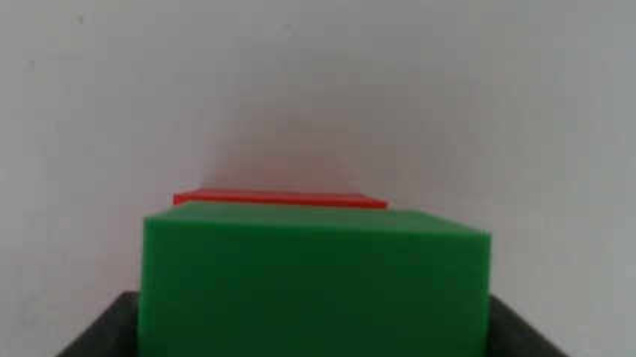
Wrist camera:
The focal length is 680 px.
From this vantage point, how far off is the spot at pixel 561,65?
0.219m

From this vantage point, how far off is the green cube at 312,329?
0.104m

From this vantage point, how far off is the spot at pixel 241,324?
0.103m

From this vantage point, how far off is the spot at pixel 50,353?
0.205m

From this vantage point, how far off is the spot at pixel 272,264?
0.104m

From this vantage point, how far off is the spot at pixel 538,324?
0.219m

